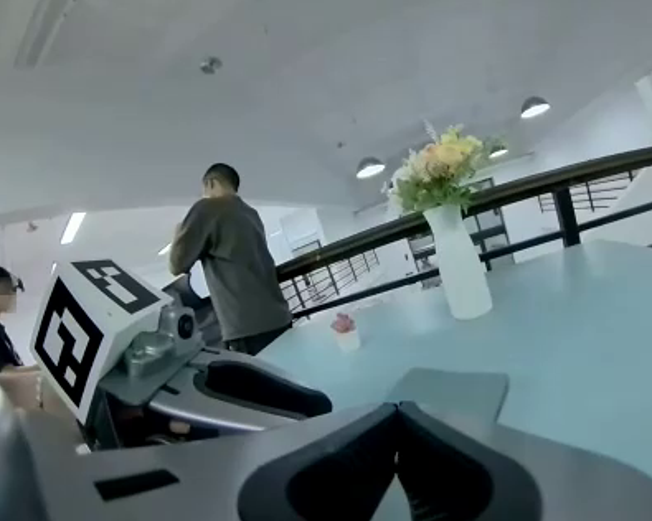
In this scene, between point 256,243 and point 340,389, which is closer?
point 340,389

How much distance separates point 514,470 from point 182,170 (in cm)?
348.4

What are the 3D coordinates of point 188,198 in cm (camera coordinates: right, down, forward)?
(-173.0, -76.6, 311.5)

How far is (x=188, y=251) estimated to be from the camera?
3.153 ft

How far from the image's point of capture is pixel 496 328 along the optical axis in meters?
0.345

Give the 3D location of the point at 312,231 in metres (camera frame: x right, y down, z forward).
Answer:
(-0.298, -0.632, 5.616)

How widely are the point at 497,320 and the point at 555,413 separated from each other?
249mm

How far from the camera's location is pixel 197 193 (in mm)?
3192

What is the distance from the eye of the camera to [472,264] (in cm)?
42.2

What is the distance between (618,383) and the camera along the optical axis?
11.8 centimetres

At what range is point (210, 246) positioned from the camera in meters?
0.972

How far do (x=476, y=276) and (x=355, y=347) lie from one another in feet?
0.990

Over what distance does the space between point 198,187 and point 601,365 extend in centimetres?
372.4

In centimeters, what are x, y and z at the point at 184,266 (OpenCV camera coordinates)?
(-55.7, 1.6, 97.8)

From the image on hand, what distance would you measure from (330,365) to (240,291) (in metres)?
0.555

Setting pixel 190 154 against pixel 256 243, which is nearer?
pixel 256 243

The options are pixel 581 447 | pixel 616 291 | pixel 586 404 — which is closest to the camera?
pixel 581 447

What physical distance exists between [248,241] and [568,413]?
1055 millimetres

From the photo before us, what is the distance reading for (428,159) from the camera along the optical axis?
366 mm

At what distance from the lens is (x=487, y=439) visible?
5.5 centimetres

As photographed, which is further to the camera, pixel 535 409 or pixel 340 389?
pixel 340 389

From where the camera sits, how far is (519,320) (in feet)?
1.088

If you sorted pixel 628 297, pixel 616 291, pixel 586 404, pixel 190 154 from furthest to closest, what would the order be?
pixel 190 154, pixel 616 291, pixel 628 297, pixel 586 404
